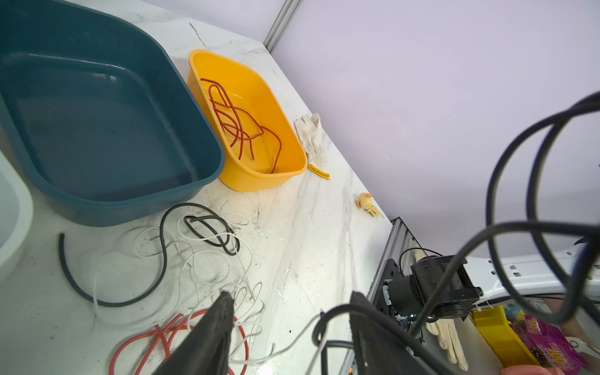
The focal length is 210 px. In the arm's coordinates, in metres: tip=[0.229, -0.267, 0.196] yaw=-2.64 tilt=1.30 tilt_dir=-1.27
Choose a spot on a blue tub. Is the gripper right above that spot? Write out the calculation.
Blue tub: at (117, 147)
Where the gripper would land: (179, 357)
Error right in the image ≈ -0.138 m
Error up in the image ≈ 0.178 m
Image right, in the arm's axes = (cos(yaw), sin(yaw)) = (cos(-2.64), sin(-2.64)) = (-0.877, -0.481)
Image up, in the arm's axes = (-sin(yaw), cos(yaw)) = (0.481, -0.877)
Move = error right · image right + error up · image up = -0.138 · (-0.877, -0.481) + 0.178 · (0.481, -0.877) = (0.207, -0.090) m
Target = tip + move = (0.229, -0.267) + (0.207, -0.090) = (0.436, -0.357) m
Distance to move = √(0.207² + (-0.090)²) = 0.226 m
Lined up (within 0.02 m)? 0.226 ≥ 0.02, so no
